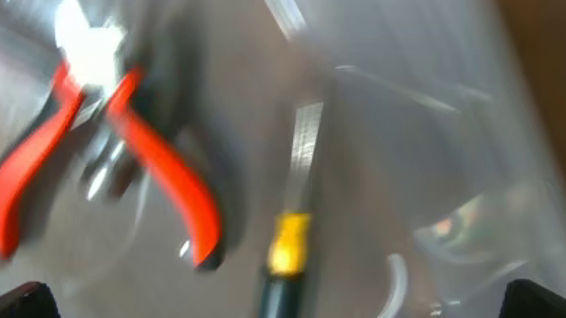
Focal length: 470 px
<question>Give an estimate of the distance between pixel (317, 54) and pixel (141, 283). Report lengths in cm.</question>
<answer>11.8 cm.</answer>
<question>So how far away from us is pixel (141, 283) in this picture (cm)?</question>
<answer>19.4 cm.</answer>
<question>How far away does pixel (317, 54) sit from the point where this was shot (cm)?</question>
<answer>18.7 cm.</answer>
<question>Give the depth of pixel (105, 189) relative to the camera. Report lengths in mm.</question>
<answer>184 mm.</answer>
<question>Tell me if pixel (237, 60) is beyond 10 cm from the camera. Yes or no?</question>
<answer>Yes.</answer>
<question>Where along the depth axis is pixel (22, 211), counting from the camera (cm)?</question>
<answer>18.1 cm.</answer>
